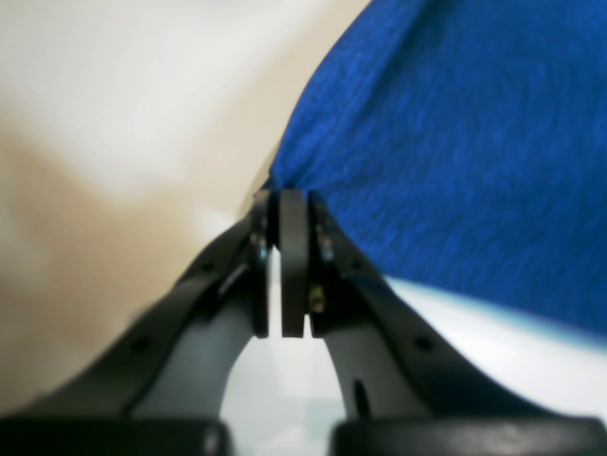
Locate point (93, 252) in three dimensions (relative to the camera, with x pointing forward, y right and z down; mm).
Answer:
(196, -124, 14)

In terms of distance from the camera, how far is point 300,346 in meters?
0.180

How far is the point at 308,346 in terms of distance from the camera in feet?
0.591

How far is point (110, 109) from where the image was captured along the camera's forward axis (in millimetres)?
209

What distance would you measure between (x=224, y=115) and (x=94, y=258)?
11.4 centimetres

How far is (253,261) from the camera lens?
0.091 m

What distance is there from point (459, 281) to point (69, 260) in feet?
0.710

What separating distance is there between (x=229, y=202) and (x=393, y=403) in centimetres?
15.2

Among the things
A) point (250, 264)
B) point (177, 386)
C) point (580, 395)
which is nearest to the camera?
point (177, 386)

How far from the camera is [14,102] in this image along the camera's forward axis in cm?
21.5

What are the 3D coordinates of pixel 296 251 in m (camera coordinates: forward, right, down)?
(0.099, -0.002, 0.007)

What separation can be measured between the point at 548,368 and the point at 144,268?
0.704 feet

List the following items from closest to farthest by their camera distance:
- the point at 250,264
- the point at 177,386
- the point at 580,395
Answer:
the point at 177,386
the point at 250,264
the point at 580,395

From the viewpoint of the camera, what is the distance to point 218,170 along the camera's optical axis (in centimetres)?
19.8

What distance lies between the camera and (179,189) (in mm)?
198

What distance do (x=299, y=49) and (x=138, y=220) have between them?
138 millimetres

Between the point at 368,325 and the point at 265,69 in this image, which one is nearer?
the point at 368,325

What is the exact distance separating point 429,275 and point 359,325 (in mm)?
108

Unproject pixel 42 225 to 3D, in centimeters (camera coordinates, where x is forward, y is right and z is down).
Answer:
(20.1, -16.0, -0.2)

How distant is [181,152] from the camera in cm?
20.1

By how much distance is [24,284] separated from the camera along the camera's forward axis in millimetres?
196

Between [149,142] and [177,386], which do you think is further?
[149,142]
